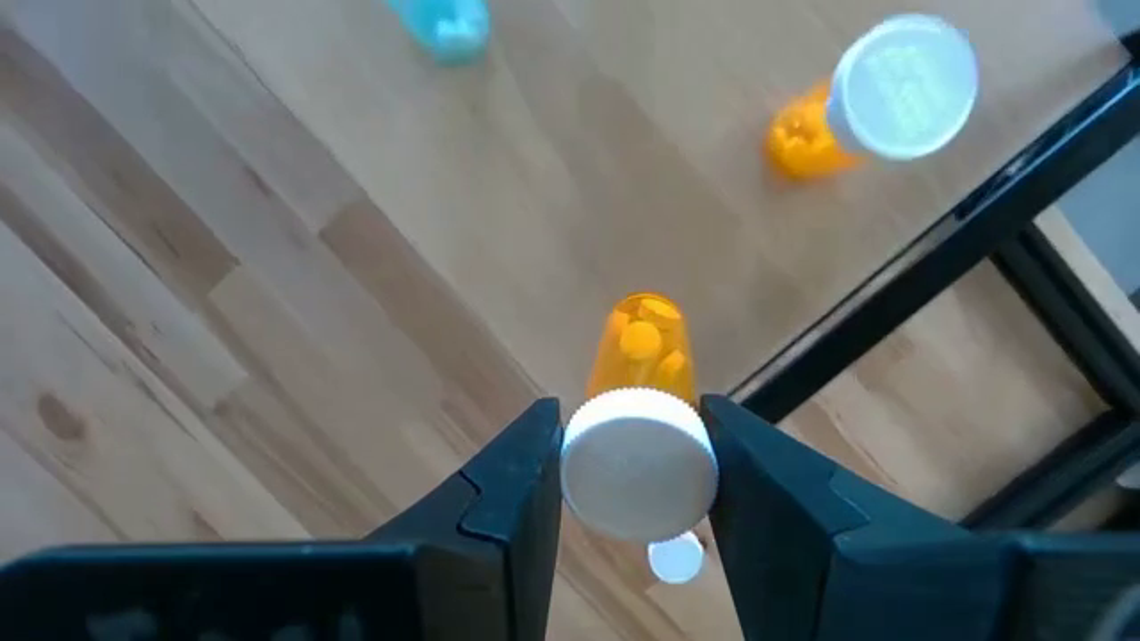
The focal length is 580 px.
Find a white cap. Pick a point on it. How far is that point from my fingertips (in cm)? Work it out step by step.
Where the fingertips would meet: at (637, 419), depth ≈ 10.9 cm
White cap: at (638, 462), depth ≈ 8.9 cm
Ahead = object depth - fingertip depth = 8.9 - 10.9 = -2.0 cm
Right of the fingertips ≈ -0.2 cm
Down from the fingertips ≈ 0.3 cm
Distance = √(ahead² + right² + down²) = √((-2.0)² + (-0.2)² + 0.3²) = 2.0 cm
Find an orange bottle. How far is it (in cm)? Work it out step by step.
Location: (643, 358)
Edges: (598, 344), (689, 350)
Size in pixels = √((689 - 598)² + (350 - 344)²) = 91 px
Real size ≈ 2.1 cm
Distance from the camera = focal length · real size / size in pixels = 580 · 2.1 / 91 = 13.4 cm
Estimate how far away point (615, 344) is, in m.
0.13
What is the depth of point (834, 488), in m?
0.07
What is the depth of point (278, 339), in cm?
33.7
